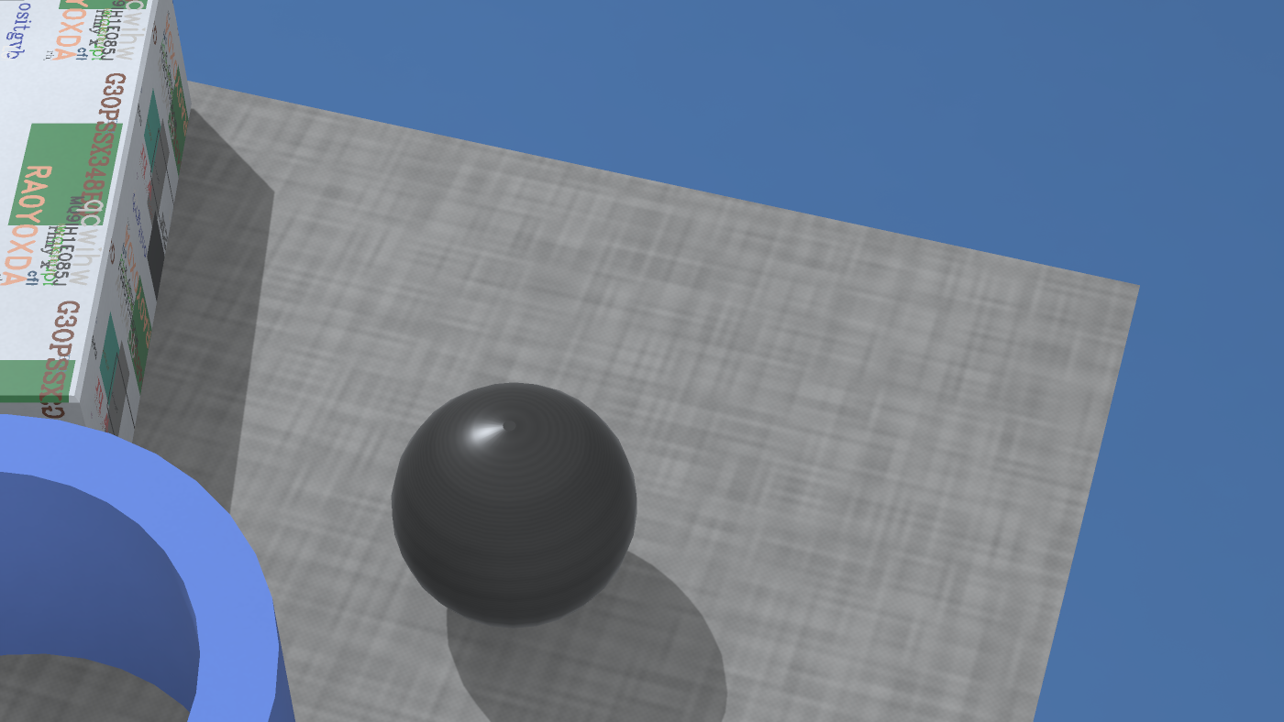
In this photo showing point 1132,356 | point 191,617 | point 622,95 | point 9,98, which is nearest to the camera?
point 191,617

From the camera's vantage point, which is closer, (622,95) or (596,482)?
(596,482)

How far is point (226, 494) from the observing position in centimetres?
44.1

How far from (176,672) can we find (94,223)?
0.080 metres

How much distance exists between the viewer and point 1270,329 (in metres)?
1.353

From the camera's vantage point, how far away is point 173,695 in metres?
0.412

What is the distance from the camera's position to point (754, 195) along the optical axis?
1.420 metres

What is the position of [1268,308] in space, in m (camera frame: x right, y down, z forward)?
(0.335, -0.028, 1.363)

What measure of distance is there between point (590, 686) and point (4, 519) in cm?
9.7

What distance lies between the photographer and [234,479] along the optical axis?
443 millimetres

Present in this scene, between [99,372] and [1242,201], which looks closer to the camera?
[99,372]

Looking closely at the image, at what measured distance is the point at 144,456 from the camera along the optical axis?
0.385 meters

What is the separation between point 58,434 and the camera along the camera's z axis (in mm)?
387

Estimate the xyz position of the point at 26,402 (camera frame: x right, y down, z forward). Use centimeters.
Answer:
(-9.8, 0.7, 40.6)

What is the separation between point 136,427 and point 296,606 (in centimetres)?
5.0

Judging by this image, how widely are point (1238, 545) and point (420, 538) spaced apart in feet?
3.021

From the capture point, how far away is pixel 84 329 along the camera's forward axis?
41.6cm
